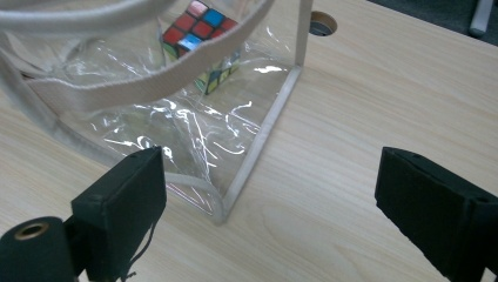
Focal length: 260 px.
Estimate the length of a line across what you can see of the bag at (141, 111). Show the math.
Real size ≈ 20.7 cm
Edges: (24, 111), (280, 111)
Size in the image = 280 − 24 = 256 px
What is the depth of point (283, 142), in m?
0.26
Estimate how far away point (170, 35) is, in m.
0.23
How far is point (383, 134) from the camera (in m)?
0.27
